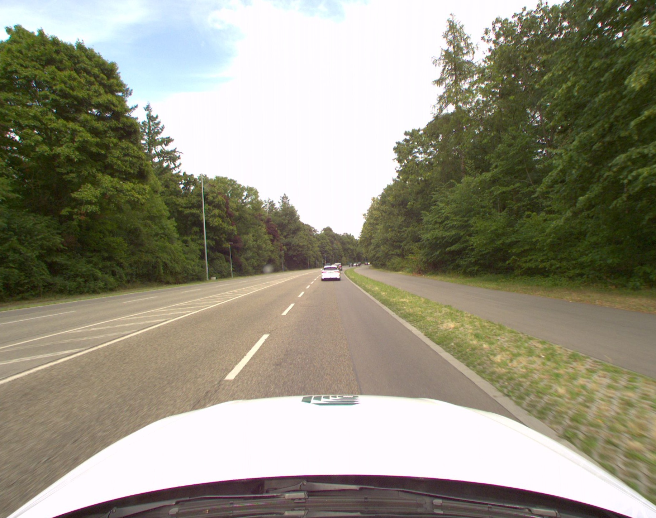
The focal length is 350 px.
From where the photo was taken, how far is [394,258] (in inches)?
1890

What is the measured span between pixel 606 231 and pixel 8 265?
29.2 meters

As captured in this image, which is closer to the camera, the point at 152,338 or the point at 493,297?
the point at 152,338

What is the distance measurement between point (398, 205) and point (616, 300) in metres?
40.2

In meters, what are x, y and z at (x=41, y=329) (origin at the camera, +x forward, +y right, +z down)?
(9.11, -7.59, 1.85)

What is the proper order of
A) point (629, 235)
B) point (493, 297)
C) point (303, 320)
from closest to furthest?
point (303, 320) → point (493, 297) → point (629, 235)

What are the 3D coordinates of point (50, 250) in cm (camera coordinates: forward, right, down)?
(2291, -1841, -55)

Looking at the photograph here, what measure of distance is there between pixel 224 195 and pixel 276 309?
4947cm

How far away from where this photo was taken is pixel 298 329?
27.2 feet

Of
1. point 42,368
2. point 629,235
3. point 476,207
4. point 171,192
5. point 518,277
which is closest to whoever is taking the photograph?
point 42,368

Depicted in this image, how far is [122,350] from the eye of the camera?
6.55 metres

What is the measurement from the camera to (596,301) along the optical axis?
10360 millimetres

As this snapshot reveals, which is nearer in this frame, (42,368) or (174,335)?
(42,368)

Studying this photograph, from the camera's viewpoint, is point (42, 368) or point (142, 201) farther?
point (142, 201)

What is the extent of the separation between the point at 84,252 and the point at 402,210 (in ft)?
116

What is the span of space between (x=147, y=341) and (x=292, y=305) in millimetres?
5998

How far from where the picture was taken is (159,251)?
115ft

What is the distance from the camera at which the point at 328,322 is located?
8.98 meters

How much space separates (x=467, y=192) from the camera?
22710mm

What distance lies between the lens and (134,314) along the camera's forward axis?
11615mm

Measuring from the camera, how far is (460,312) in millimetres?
9800

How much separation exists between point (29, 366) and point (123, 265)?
2704 centimetres

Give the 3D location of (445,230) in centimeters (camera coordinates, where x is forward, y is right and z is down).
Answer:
(2722, 918, -222)
